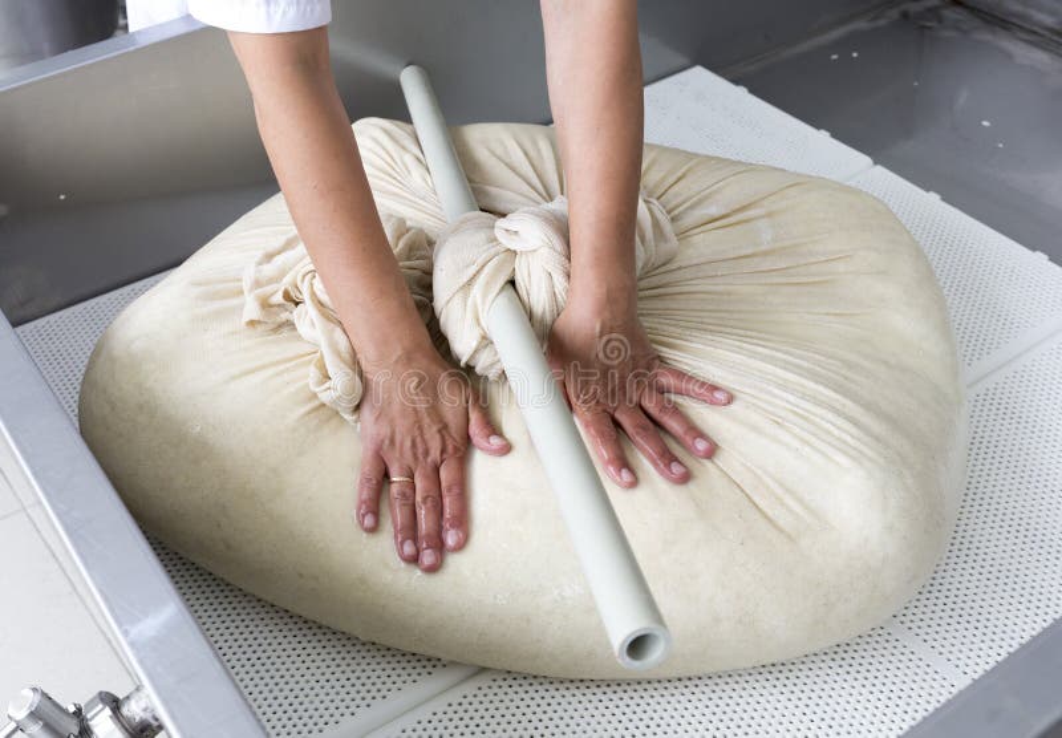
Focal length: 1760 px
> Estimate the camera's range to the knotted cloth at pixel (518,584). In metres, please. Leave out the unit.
1.45
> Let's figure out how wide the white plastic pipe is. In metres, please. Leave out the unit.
0.03
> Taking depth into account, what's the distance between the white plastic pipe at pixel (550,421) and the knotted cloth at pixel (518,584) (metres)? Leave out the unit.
0.18
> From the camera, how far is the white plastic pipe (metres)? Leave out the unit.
1.34
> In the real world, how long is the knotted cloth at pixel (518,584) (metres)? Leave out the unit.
0.77
